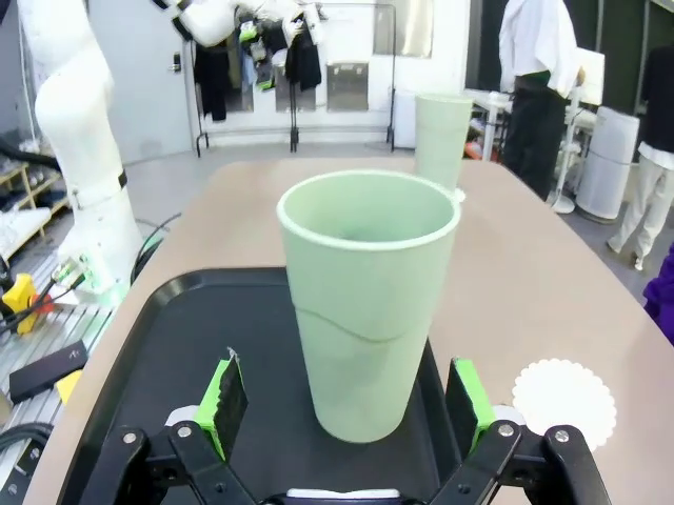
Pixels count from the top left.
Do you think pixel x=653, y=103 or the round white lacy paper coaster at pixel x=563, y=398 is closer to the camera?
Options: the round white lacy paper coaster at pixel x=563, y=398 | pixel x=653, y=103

the round white lacy paper coaster at pixel x=563, y=398

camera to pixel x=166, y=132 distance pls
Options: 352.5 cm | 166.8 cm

352.5 cm

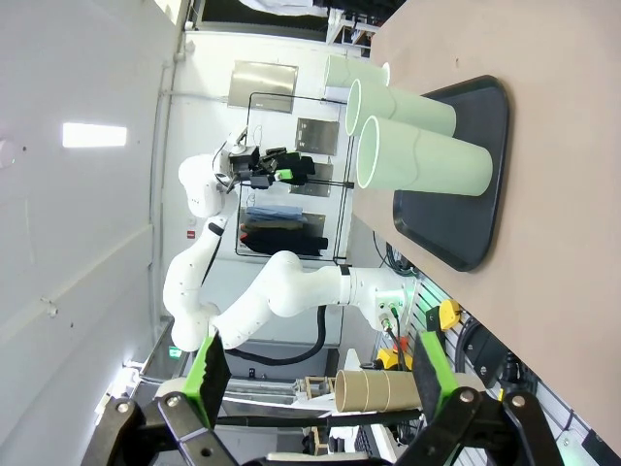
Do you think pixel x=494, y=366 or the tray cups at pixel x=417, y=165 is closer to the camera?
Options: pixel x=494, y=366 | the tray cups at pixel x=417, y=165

the tray cups at pixel x=417, y=165

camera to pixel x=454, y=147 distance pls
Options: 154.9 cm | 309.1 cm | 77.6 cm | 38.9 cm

38.9 cm

